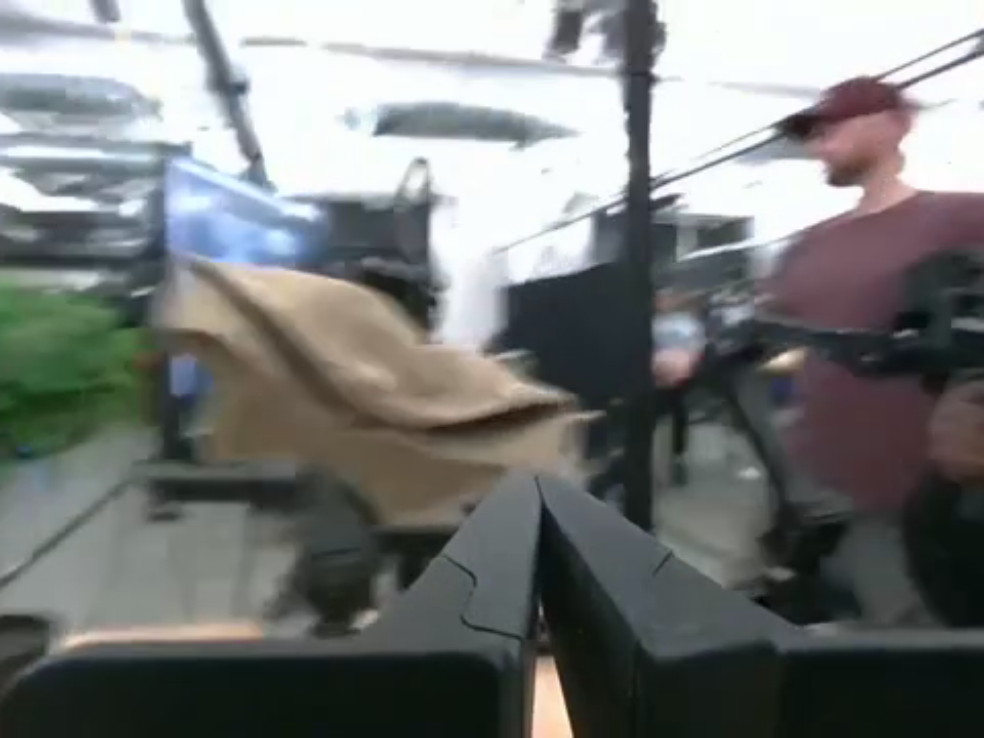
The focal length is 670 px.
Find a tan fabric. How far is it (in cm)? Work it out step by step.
Location: (374, 402)
Edge pixels: (338, 471), (395, 307)
Span in the image = √((395 − 338)² + (471 − 307)²) = 174 px
Physical span ≈ 8.9 cm
Distance = focal length × physical span / span in the image = 670 × 8.9 / 174 = 34.3 cm
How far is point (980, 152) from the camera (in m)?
3.458
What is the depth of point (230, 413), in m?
0.339
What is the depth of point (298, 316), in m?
0.312
